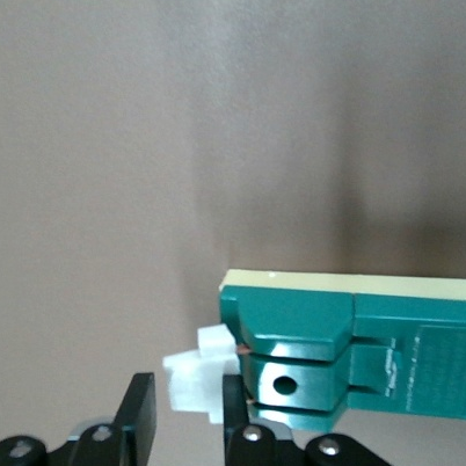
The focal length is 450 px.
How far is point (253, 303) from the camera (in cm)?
16.7
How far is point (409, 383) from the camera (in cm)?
15.7
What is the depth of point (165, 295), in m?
0.208
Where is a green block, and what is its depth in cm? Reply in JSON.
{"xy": [332, 352], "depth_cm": 14.6}
